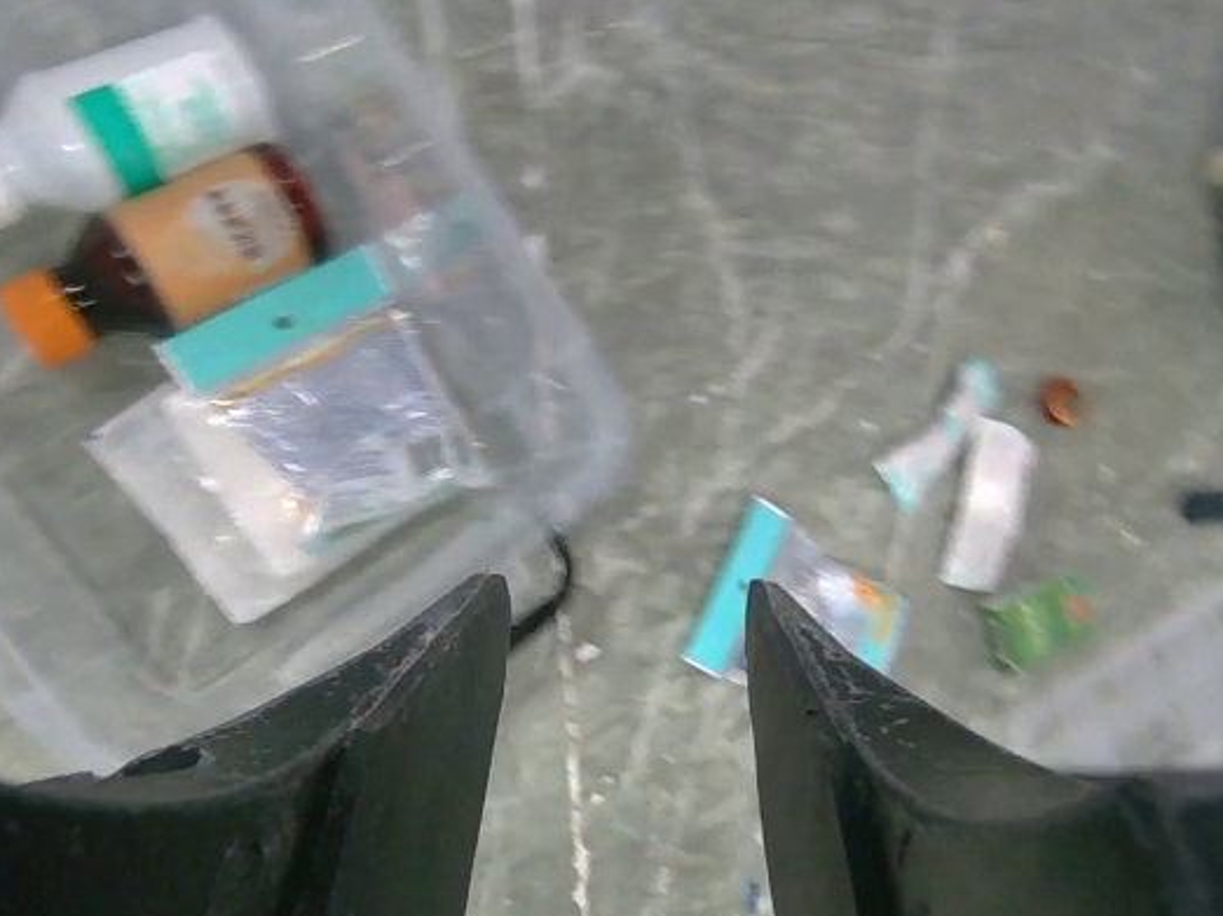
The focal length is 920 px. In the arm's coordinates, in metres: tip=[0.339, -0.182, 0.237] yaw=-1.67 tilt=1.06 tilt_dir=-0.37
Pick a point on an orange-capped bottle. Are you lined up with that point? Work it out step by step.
Orange-capped bottle: at (183, 249)
Going straight down, the gripper lands at: (421, 602)
Gap right in the picture ≈ -0.087 m
Gap up in the picture ≈ 0.110 m
Picture right, in the arm's axes = (cos(yaw), sin(yaw)) = (cos(-1.67), sin(-1.67)) = (-0.099, -0.995)
Picture up, in the arm's axes = (-sin(yaw), cos(yaw)) = (0.995, -0.099)
Move = gap right * picture right + gap up * picture up = -0.087 * (-0.099, -0.995) + 0.110 * (0.995, -0.099) = (0.118, 0.076) m
Goal = tip + move = (0.339, -0.182) + (0.118, 0.076) = (0.457, -0.106) m
Distance to move = sqrt(0.118^2 + 0.076^2) = 0.140 m
Lined up (within 0.02 m)? 0.140 >= 0.02, so no
